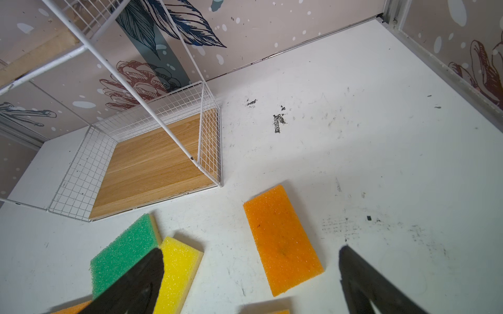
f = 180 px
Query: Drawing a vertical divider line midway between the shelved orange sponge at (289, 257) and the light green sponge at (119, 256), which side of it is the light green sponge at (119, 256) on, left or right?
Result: left
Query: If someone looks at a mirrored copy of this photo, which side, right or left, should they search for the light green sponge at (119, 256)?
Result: right
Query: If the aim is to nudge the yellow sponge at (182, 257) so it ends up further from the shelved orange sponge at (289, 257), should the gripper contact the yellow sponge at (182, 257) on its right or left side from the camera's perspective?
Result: right
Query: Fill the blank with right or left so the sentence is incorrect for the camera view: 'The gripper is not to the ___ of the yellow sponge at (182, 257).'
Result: right
